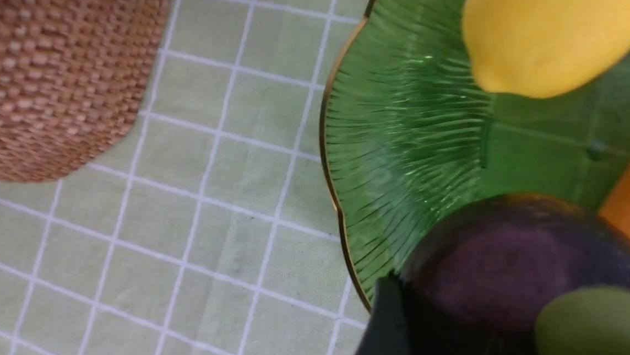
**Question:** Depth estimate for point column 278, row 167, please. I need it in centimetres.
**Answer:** 28.5 cm.

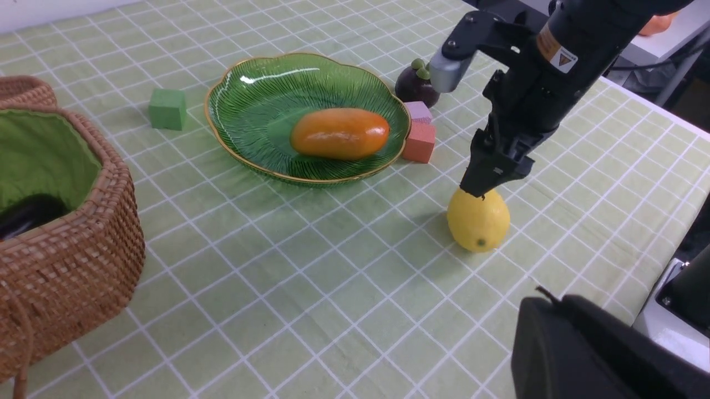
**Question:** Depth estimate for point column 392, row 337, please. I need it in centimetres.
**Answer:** 48.7 cm.

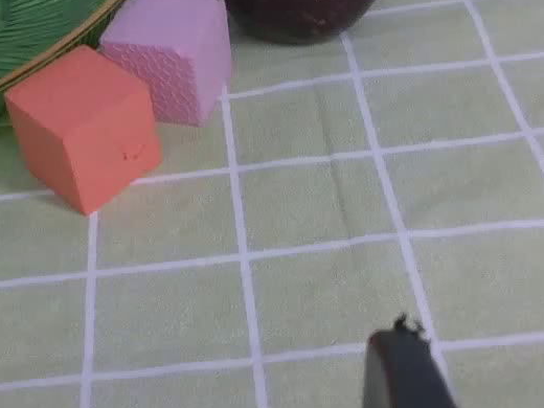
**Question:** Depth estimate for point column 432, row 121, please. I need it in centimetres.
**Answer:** 32.9 cm.

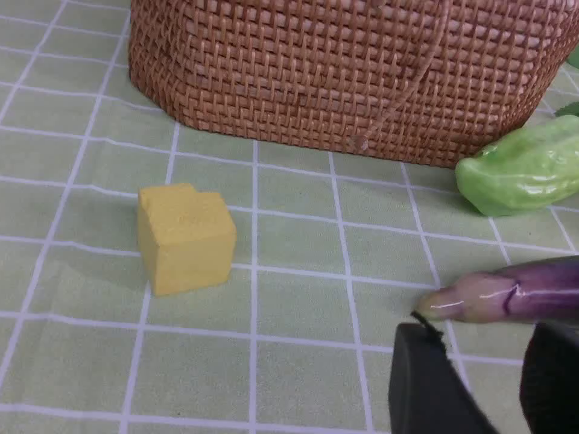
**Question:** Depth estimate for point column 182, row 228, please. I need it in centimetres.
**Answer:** 22.0 cm.

